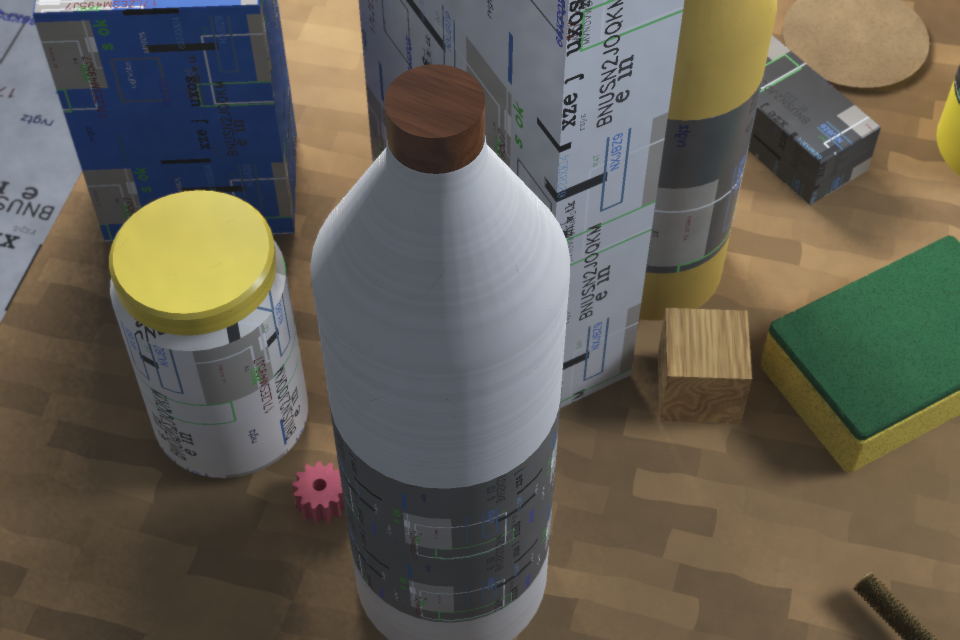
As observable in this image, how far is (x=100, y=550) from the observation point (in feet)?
2.357

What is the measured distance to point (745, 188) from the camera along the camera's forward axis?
0.846 m

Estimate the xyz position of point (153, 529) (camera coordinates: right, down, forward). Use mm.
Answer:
(-153, 98, 725)

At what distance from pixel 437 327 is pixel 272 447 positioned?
0.848 feet

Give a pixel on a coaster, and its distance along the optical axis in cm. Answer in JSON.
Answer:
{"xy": [857, 41], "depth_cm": 90.6}

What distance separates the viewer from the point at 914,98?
34.86 inches

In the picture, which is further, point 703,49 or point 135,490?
point 135,490

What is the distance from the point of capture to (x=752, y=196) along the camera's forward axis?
33.19 inches

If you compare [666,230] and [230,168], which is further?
[230,168]

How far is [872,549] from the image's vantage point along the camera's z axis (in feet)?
2.358

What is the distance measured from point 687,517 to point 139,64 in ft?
1.092

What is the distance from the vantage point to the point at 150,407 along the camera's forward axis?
709 mm

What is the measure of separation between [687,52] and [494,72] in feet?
0.267

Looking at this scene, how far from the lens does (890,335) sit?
745 millimetres

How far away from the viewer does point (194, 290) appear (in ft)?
2.102

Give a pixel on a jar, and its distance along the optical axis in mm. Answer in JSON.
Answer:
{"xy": [210, 332], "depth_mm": 644}

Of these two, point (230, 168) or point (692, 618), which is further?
point (230, 168)

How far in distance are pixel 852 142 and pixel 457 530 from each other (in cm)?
35.4

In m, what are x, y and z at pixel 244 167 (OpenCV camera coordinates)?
(-0.119, -0.077, 0.782)
